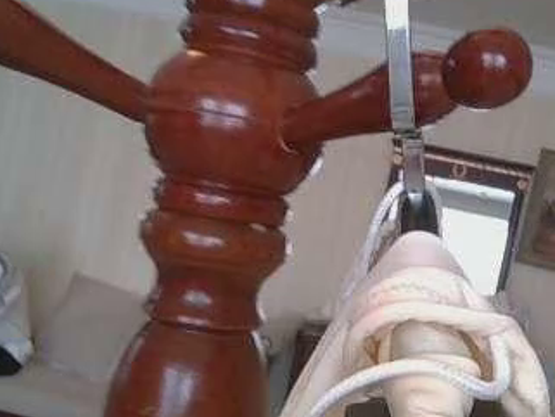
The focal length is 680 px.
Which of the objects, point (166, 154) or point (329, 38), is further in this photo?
point (329, 38)

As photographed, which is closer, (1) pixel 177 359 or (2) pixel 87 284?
(1) pixel 177 359

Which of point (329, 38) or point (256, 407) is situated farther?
point (329, 38)

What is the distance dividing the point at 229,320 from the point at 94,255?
3.625 meters

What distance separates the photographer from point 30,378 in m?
3.234

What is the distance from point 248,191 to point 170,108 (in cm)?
5.1

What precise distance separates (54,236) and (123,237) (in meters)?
0.383

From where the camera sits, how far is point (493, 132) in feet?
11.302

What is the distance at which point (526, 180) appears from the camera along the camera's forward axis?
3359mm

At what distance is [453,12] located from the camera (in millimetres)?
3240

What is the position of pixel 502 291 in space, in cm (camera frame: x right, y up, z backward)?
(109.5, -40.3, -319.2)

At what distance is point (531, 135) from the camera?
3.403 metres

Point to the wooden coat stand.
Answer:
(199, 232)

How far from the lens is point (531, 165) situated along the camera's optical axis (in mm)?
3366

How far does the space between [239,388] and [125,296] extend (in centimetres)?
348.2

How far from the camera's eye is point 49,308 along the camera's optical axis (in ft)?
12.646

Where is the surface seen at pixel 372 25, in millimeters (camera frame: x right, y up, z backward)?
(502, 950, -3584)

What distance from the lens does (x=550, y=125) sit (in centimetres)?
338.6
